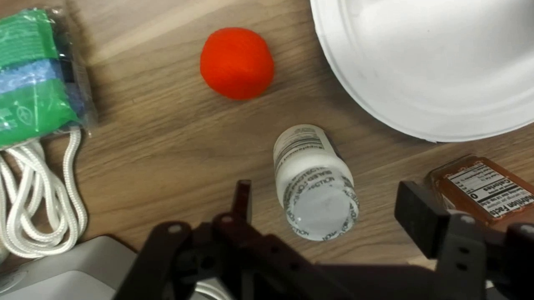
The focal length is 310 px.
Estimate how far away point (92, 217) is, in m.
0.257
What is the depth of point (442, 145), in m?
0.237
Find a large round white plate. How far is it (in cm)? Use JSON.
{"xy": [431, 57], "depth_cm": 21.1}
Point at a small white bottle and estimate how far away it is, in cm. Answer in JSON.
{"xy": [318, 198], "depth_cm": 15.7}
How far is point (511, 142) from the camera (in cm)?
23.8
